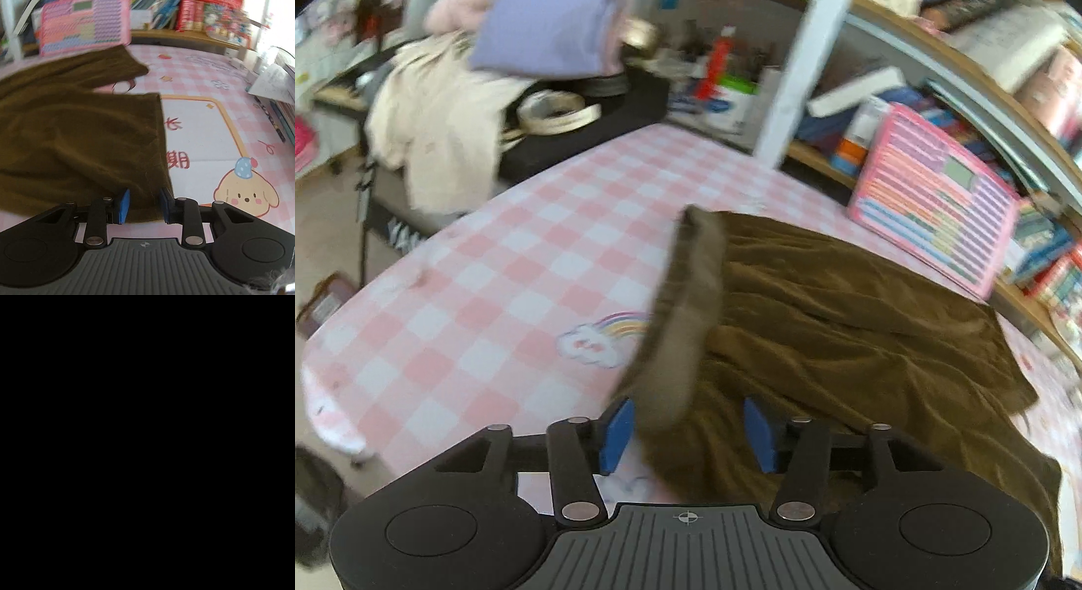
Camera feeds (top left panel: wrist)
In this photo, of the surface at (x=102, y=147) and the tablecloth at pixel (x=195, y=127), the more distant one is the tablecloth at pixel (x=195, y=127).
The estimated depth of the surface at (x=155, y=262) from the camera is 4.5 centimetres.
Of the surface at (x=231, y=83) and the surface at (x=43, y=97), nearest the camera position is the surface at (x=43, y=97).
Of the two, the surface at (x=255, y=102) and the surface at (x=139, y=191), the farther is the surface at (x=255, y=102).
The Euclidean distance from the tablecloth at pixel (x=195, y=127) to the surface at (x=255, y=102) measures 19.3 centimetres.
